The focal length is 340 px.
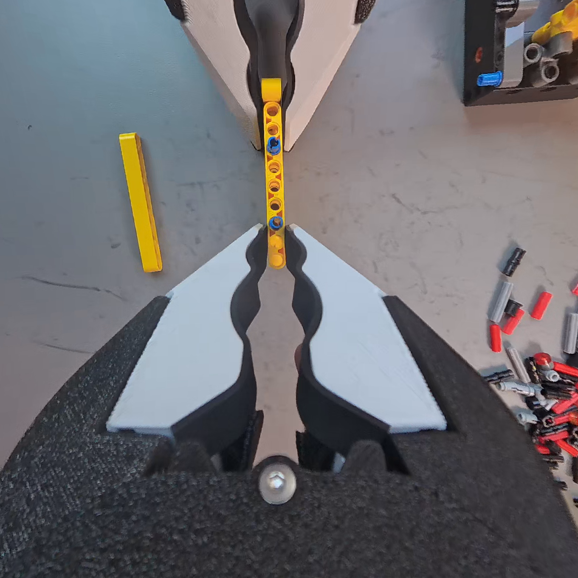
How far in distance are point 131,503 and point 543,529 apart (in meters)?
0.060

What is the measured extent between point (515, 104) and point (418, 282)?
0.341 feet

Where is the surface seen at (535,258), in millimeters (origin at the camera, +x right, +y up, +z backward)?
(137, 18, -193)

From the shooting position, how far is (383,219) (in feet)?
0.607

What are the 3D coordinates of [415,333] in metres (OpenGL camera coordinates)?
(0.031, -0.010, -0.085)

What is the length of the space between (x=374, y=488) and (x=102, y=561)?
0.124 feet

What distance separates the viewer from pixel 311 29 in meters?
0.115

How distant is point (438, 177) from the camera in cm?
18.0

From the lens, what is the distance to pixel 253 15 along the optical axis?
158 mm

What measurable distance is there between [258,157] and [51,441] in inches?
5.93

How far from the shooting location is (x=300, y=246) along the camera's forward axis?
0.118 m

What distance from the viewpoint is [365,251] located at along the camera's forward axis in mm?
189

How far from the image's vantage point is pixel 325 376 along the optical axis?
0.075 meters

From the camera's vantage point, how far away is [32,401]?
203 millimetres

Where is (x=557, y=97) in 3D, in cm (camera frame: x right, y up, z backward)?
(13.5, 9.7, -16.7)

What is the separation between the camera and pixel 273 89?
5.29 inches
